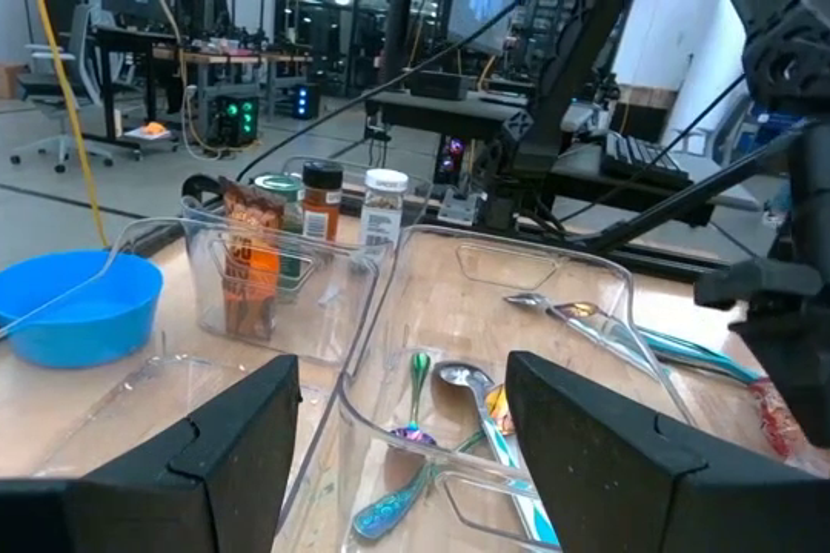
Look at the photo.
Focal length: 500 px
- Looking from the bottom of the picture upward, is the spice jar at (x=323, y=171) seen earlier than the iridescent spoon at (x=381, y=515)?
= no
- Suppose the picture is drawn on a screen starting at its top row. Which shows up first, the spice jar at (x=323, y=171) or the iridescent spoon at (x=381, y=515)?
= the spice jar
